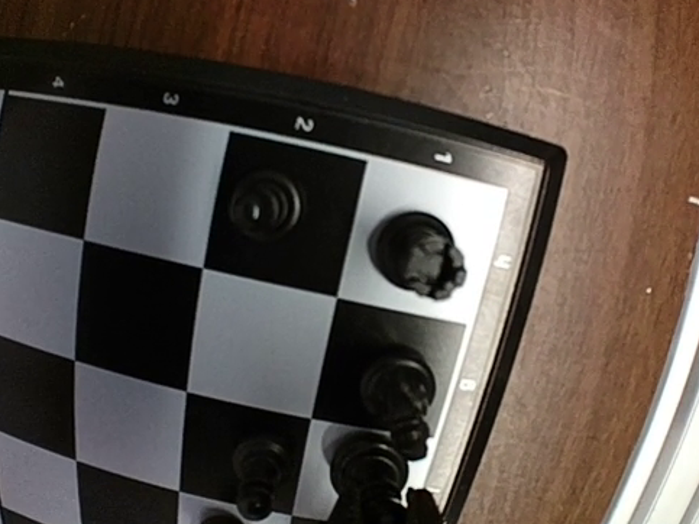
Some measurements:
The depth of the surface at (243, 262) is one hundred seven millimetres.
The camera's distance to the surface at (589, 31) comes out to one hundred fifteen millimetres.
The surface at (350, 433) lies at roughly one hundred fifteen millimetres from the camera.
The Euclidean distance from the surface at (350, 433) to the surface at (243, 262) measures forty-nine millimetres.
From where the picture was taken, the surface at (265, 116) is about one hundred two millimetres away.
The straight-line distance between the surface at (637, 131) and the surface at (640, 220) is twenty-six millimetres.
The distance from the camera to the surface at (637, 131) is one hundred twenty millimetres.
